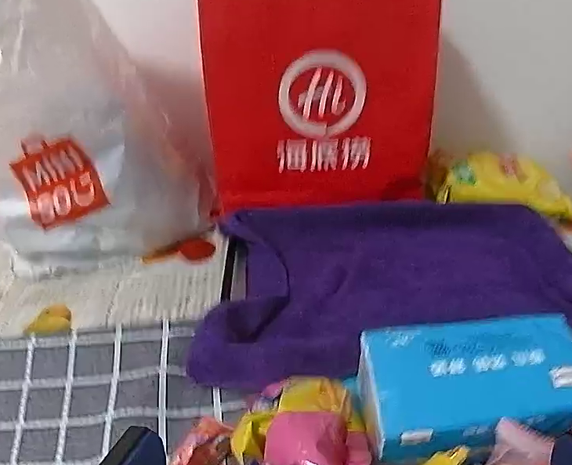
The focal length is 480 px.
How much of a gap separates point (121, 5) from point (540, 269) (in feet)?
1.83

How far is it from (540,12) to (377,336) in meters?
0.52

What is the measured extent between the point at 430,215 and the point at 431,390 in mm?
274

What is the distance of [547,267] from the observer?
0.43m

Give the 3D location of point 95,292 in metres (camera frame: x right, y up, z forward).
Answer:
(-0.199, -0.056, 0.470)

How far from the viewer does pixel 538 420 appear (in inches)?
9.78

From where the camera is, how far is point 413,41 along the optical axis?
42.8 cm

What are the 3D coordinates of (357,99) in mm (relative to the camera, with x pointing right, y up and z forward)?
(68, 133, 465)

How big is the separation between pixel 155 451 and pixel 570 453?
9.4 centimetres

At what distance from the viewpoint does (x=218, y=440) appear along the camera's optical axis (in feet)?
0.97

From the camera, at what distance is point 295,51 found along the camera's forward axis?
438 millimetres

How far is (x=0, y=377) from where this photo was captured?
13.98 inches

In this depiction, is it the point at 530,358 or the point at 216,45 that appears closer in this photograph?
the point at 530,358

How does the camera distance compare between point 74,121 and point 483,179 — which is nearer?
point 74,121

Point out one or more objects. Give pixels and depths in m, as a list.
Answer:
- blue box [477,383]: 0.266 m
- red paper bag [320,97]: 0.463 m
- white plastic bag [46,128]: 0.405 m

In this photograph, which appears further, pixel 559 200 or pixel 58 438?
pixel 559 200

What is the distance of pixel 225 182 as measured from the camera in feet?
1.67

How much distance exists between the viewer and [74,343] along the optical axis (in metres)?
0.39
